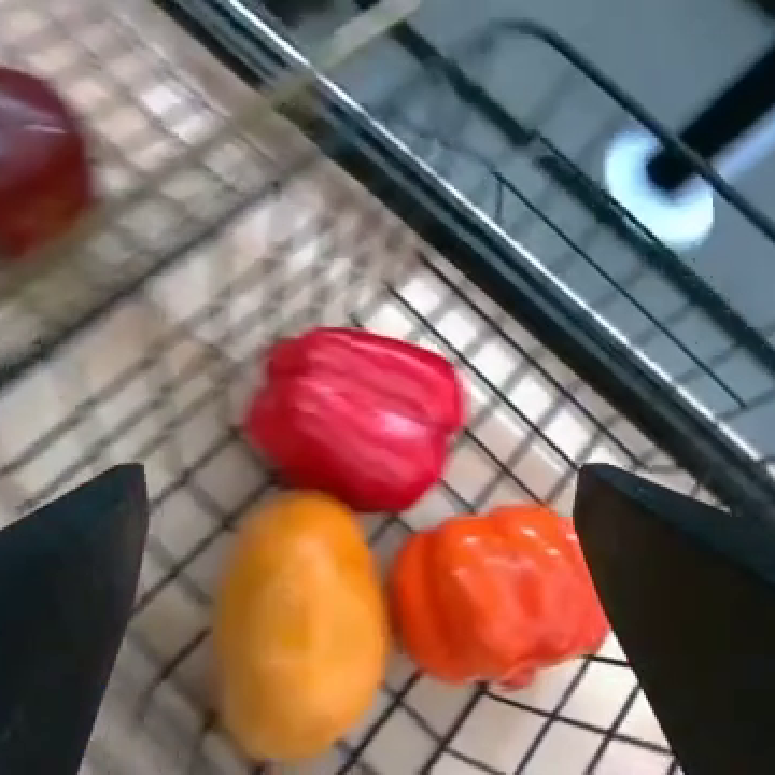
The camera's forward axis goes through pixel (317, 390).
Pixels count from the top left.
hey, could you tell me where the red pepper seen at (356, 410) is compared to the gripper's fingertips? i'd like x, y, z in m, with the camera's axes being x right, y down, z forward.
Answer: (0.005, -0.009, 0.150)
